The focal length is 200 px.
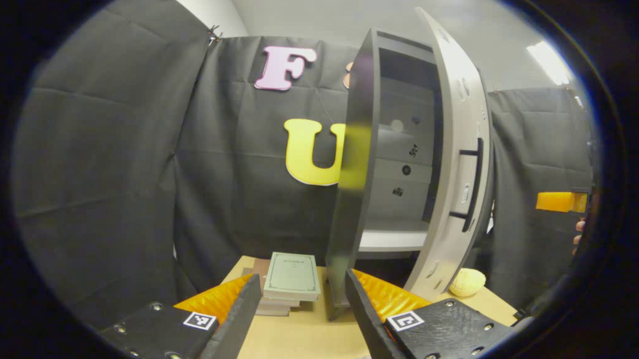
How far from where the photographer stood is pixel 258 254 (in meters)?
0.871

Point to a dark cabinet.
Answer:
[355, 174]

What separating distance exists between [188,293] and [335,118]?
1.303 metres

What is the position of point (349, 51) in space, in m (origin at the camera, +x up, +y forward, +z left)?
(0.832, 0.904, -0.192)

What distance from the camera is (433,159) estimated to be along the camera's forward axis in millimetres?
710

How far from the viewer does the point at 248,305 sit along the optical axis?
0.103 metres

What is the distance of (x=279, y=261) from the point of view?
2.197ft

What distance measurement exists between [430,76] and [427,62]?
4.82 inches

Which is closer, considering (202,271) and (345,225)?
(345,225)

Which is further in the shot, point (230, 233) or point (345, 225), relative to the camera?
point (230, 233)

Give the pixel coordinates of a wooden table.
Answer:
(291, 353)

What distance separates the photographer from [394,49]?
40.4 cm

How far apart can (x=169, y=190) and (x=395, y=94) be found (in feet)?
3.466

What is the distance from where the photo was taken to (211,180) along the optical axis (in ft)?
2.589

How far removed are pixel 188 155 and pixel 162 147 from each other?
0.146 meters

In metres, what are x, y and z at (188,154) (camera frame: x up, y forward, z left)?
(0.133, 0.757, 0.601)

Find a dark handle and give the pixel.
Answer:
(476, 184)

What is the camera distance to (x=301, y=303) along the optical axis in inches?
22.31

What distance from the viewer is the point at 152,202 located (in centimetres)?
58.5

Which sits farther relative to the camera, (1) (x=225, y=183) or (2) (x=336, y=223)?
(1) (x=225, y=183)

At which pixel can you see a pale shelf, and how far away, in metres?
[393, 239], 0.504 metres
